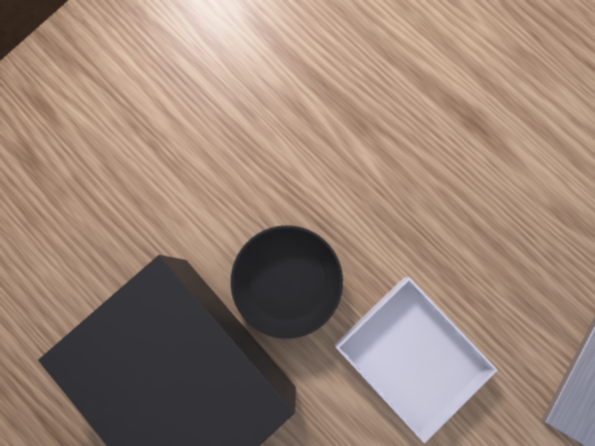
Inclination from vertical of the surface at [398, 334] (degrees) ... 90
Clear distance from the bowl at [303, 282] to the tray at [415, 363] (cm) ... 2.5
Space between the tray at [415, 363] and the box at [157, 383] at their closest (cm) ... 5.4
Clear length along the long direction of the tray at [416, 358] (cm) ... 11.1
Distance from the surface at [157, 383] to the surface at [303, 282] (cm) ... 16.2
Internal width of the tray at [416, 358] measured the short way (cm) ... 9.0
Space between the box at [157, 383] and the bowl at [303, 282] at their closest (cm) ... 0.9
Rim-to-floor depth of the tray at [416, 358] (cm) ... 2.0
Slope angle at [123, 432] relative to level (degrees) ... 0
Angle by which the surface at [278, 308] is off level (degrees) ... 0
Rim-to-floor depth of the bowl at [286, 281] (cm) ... 2.6
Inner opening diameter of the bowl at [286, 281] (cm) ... 9.8
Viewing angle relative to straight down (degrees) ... 7
